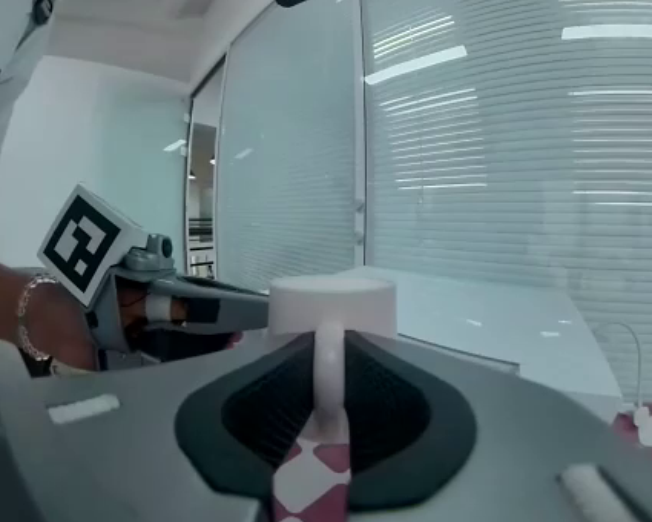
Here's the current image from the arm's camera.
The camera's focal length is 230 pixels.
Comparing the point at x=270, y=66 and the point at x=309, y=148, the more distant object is the point at x=270, y=66.
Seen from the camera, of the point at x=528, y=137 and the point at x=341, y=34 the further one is the point at x=341, y=34.
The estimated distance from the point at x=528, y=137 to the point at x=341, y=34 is 29.6in.
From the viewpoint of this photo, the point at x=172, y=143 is 83.4in away.
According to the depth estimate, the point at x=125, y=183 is 75.4in from the camera.
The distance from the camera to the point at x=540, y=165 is 13.8in.
